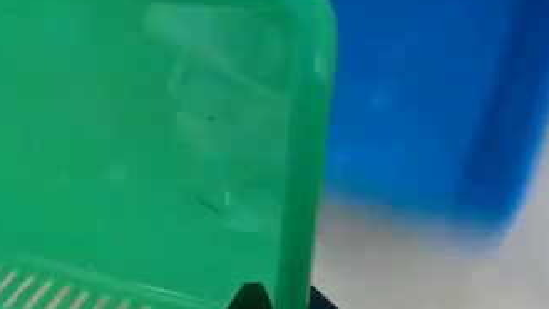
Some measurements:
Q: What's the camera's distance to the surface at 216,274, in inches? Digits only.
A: 6.2
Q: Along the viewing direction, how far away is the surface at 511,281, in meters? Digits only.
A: 0.274
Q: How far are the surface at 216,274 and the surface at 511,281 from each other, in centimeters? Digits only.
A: 17.8
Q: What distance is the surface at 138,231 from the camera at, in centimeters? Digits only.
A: 15.8
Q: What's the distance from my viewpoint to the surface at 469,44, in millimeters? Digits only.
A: 295
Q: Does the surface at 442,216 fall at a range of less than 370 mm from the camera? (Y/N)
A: Y
